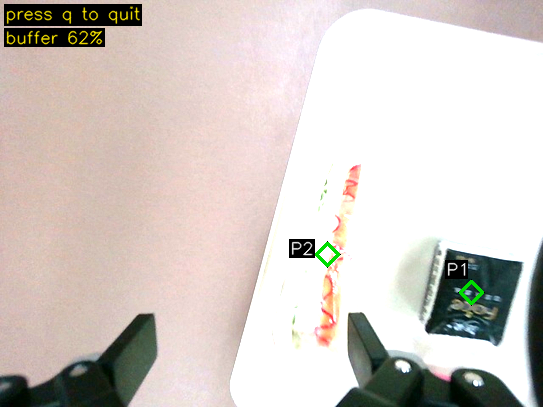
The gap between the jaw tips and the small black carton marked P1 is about 0.180 meters.
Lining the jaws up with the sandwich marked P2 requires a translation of 0.045 meters right and 0.010 meters up.
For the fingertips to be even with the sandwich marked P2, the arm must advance 0.069 meters.
